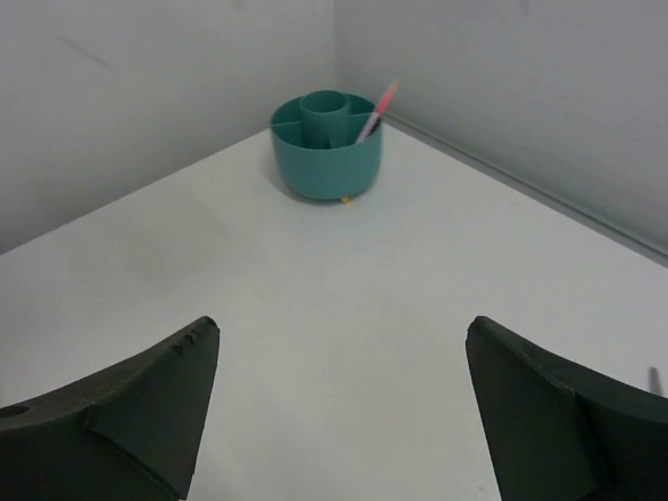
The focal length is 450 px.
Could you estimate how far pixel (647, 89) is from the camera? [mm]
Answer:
About 504 mm from the camera.
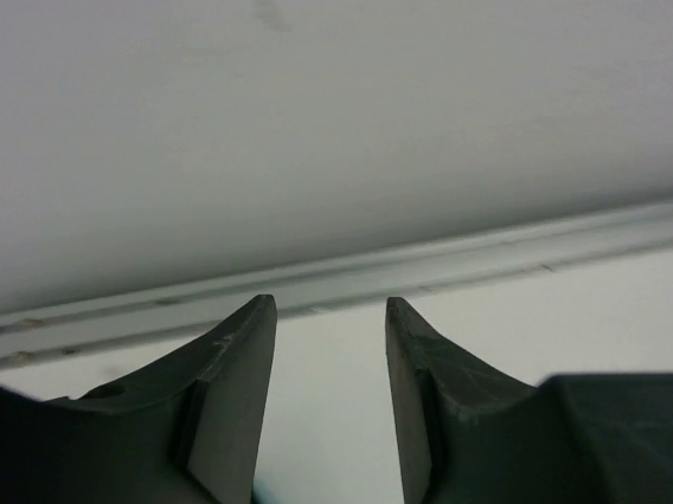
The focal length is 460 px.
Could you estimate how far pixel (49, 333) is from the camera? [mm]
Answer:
About 389 mm from the camera.
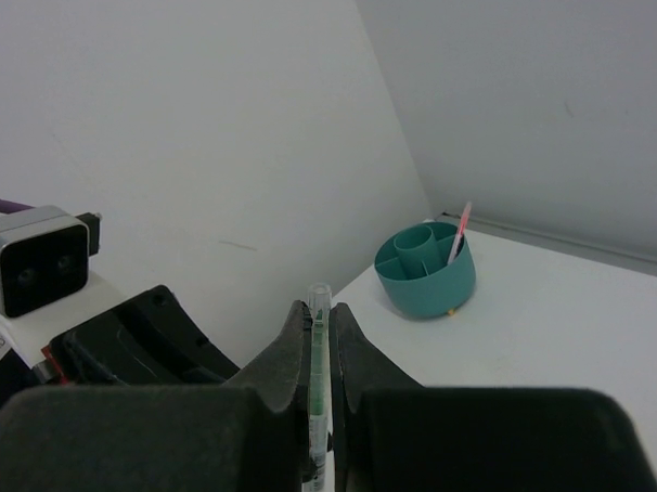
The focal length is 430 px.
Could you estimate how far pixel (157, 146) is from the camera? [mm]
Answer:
About 691 mm from the camera.
